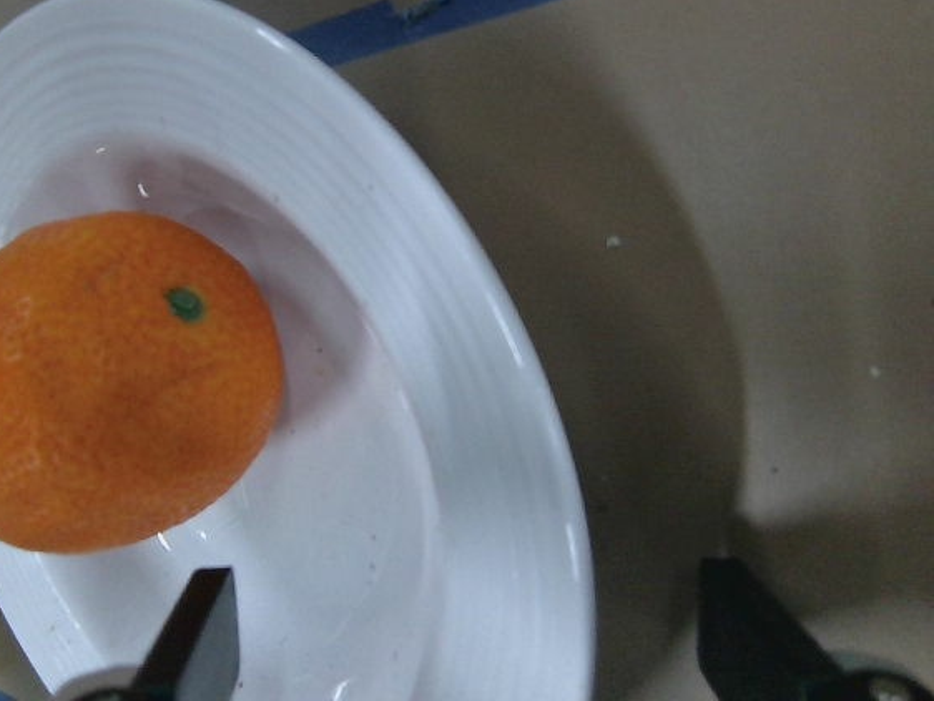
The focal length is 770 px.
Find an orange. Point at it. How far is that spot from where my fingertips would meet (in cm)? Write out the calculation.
Where the fingertips would meet: at (462, 580), depth ≈ 16.0 cm
Orange: at (108, 381), depth ≈ 14.1 cm
Ahead = object depth - fingertip depth = 14.1 - 16.0 = -1.9 cm
Right of the fingertips ≈ -6.6 cm
Down from the fingertips ≈ -4.3 cm
Distance = √(ahead² + right² + down²) = √((-1.9)² + (-6.6)² + (-4.3)²) = 8.1 cm
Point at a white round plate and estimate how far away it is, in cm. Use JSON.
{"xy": [399, 535], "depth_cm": 17.6}
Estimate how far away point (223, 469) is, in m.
0.16
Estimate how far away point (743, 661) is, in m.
0.13
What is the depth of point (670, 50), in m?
0.13
